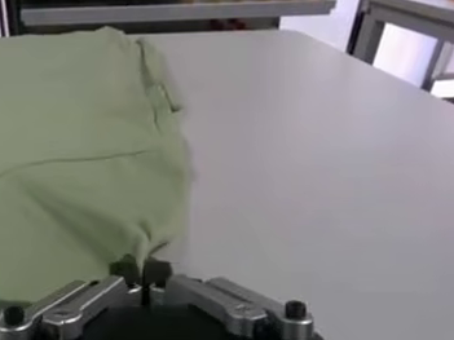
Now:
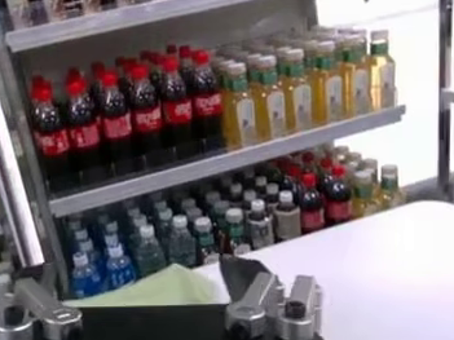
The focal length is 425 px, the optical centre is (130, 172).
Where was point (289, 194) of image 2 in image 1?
hidden
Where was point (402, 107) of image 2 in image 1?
[333, 2]
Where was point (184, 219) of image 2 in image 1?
hidden
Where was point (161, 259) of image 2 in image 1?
hidden
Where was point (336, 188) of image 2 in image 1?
hidden
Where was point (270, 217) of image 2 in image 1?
hidden
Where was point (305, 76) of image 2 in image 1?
out of view
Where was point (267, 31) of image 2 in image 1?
out of view
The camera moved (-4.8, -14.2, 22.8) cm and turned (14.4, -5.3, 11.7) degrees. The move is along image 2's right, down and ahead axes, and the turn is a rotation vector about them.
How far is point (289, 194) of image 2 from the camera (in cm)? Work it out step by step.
Same point in image 1: hidden, so can't triangulate
Depth by eye ~ 103.4 cm
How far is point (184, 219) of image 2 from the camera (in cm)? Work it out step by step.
Same point in image 1: hidden, so can't triangulate
Depth by eye ~ 100.3 cm
